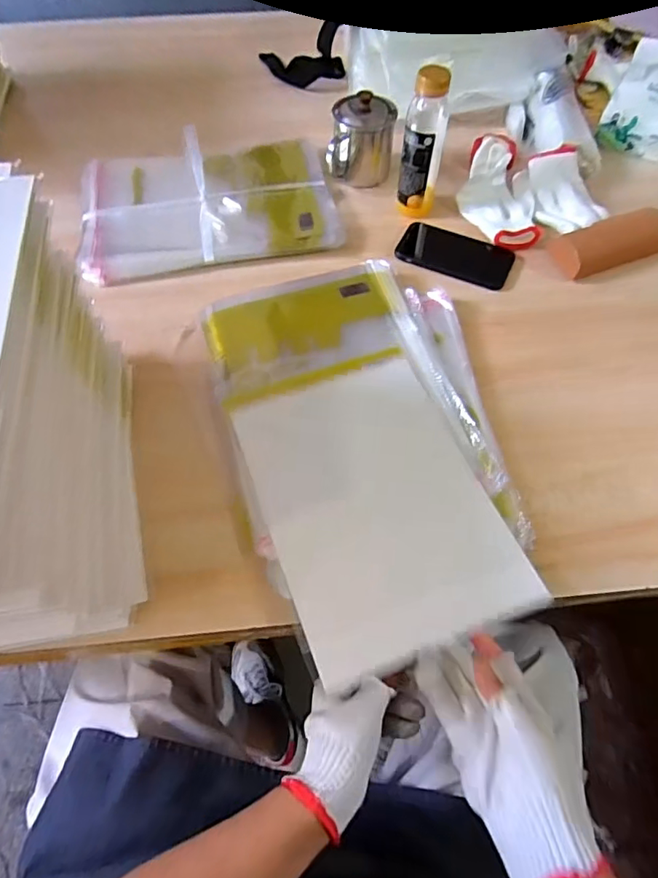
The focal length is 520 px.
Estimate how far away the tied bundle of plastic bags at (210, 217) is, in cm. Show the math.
Edges: (77, 264), (342, 220)
Actual size ≈ 38.1 cm
Apparent size = √((342 − 77)² + (264 − 220)²) = 269 px
Distance = focal length × actual size / apparent size = 520 × 38.1 / 269 = 73.7 cm
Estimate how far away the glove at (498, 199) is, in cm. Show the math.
Edges: (477, 138), (514, 250)
Actual size ≈ 16.6 cm
Apparent size = √((514 − 477)² + (250 − 138)²) = 118 px
Distance = focal length × actual size / apparent size = 520 × 16.6 / 118 = 73.2 cm
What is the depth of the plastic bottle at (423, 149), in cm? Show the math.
Edges: (436, 64), (410, 216)
Actual size ≈ 19.8 cm
Apparent size = √((436 − 410)² + (216 − 64)²) = 154 px
Distance = focal length × actual size / apparent size = 520 × 19.8 / 154 = 66.9 cm
